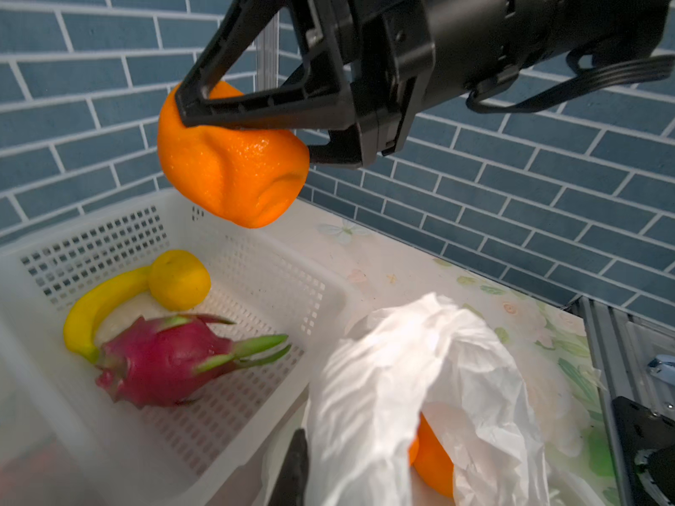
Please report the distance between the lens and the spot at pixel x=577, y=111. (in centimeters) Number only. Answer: 46.8
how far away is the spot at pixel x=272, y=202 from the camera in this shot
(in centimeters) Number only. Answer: 15.6
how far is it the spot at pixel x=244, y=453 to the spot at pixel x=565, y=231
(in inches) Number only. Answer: 24.0
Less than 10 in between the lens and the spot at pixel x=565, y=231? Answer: No
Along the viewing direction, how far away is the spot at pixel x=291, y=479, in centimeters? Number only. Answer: 6.6
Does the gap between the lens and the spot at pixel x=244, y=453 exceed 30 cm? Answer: No
